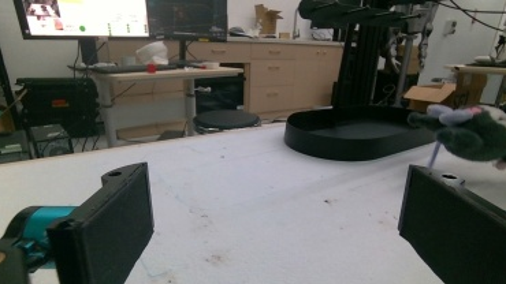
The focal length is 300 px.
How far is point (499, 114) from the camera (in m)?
0.293
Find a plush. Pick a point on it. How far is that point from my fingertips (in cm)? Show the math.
Where the fingertips would meet: at (271, 183), depth ≈ 11.4 cm
Plush: at (486, 135), depth ≈ 28.9 cm
Ahead = object depth - fingertip depth = 28.9 - 11.4 = 17.5 cm
Right of the fingertips ≈ 22.6 cm
Down from the fingertips ≈ -3.5 cm
Total distance = √(ahead² + right² + down²) = √(17.5² + 22.6² + (-3.5)²) = 28.8 cm
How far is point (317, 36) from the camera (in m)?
3.366
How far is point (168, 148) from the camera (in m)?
0.414
